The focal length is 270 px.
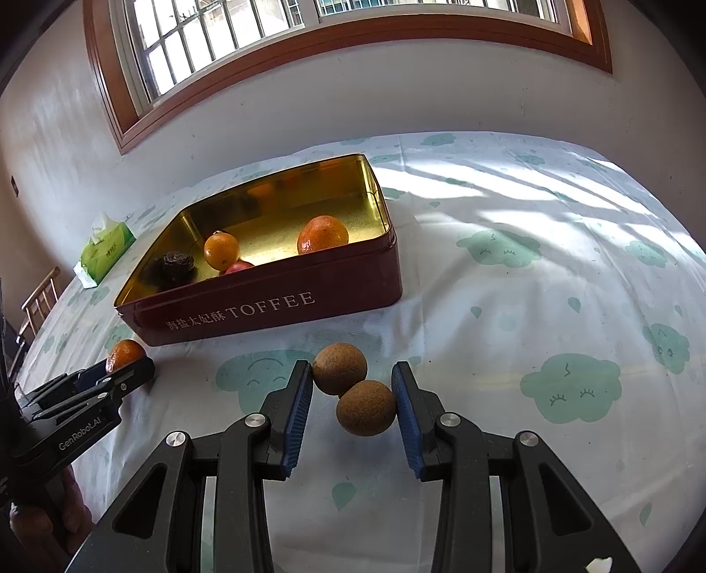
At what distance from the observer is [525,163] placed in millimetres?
300

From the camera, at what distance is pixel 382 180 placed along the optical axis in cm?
31.0

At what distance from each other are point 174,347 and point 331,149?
430 mm

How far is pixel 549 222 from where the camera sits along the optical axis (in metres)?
0.198

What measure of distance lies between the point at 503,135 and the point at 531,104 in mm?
204

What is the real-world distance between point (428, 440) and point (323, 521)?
71 mm

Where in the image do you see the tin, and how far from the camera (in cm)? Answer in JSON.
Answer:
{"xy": [264, 309], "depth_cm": 16.7}

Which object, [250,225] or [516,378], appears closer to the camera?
[516,378]

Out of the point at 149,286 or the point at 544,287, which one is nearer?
the point at 544,287

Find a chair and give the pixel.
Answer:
(39,300)

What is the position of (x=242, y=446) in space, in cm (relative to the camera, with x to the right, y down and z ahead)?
(-3.1, 4.1, 6.4)

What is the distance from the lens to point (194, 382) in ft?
0.521

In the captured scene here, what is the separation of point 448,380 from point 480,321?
4.4 cm

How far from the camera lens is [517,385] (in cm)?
11.7

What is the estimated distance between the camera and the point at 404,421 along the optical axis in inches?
3.44

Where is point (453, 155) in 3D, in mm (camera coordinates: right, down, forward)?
(152, -216, 343)

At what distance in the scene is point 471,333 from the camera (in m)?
0.145

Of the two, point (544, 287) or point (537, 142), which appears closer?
point (544, 287)

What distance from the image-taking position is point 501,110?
17.35 inches
